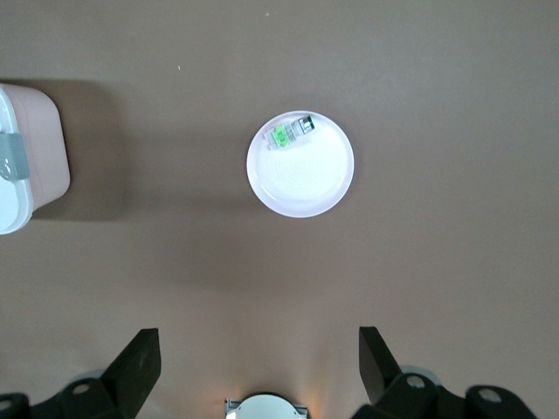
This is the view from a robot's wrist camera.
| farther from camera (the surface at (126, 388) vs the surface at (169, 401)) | the surface at (169, 401) |
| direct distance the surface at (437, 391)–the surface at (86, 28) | 69 cm |
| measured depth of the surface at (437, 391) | 10 cm |
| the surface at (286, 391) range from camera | 75 cm |
